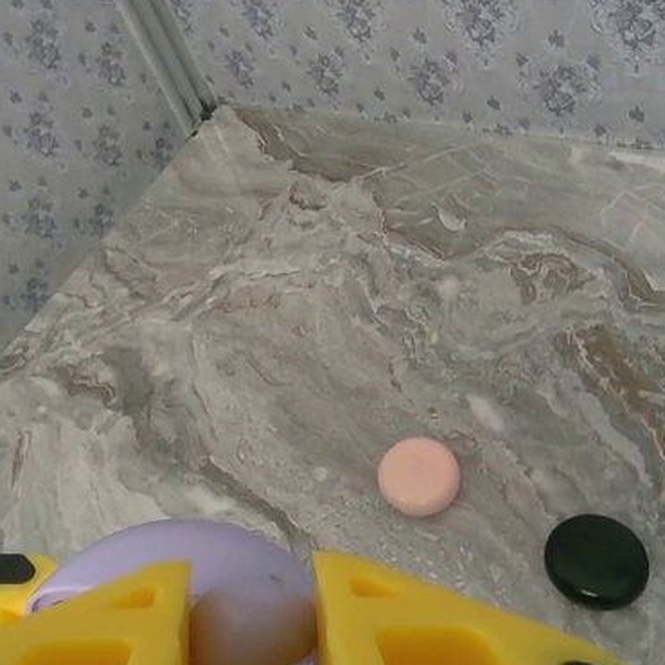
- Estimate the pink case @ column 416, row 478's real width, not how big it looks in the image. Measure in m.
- 0.05 m
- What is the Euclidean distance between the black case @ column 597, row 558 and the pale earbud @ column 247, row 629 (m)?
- 0.34 m
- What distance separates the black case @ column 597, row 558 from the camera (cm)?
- 36 cm
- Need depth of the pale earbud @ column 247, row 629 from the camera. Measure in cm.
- 9 cm
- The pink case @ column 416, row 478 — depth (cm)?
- 42 cm
